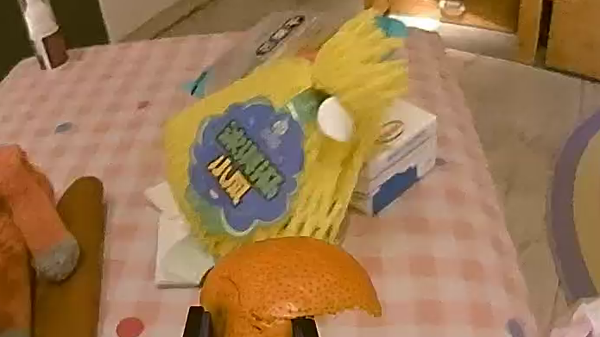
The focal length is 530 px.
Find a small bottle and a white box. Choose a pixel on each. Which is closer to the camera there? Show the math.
Small bottle: at (41, 25), depth: about 49.6 cm
White box: at (399, 146), depth: about 28.8 cm
Depths: 28.8 < 49.6
Answer: white box
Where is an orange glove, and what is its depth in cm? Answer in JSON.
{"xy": [2, 215], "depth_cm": 29.0}
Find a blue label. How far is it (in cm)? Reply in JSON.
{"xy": [269, 154], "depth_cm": 24.2}
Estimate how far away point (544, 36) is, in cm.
119.7
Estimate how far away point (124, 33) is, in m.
1.490
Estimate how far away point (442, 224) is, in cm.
29.4
